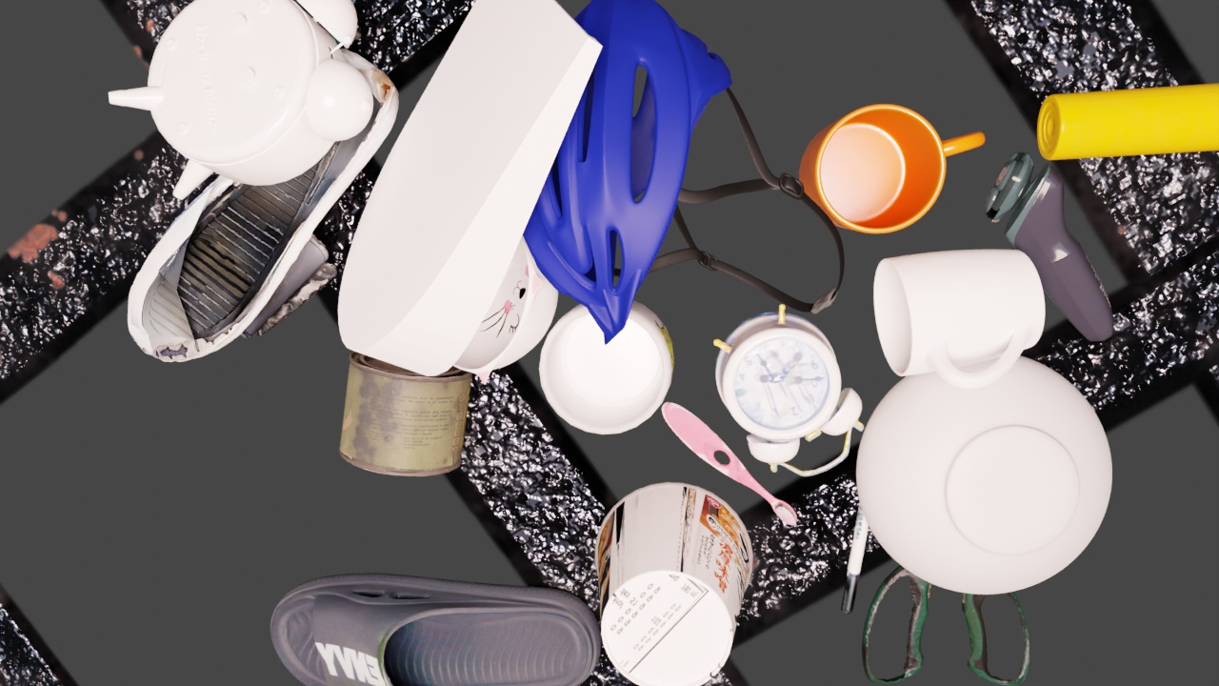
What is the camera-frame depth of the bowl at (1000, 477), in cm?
60.6
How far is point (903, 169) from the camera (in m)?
0.533
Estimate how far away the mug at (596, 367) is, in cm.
62.9
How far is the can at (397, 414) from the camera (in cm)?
64.3
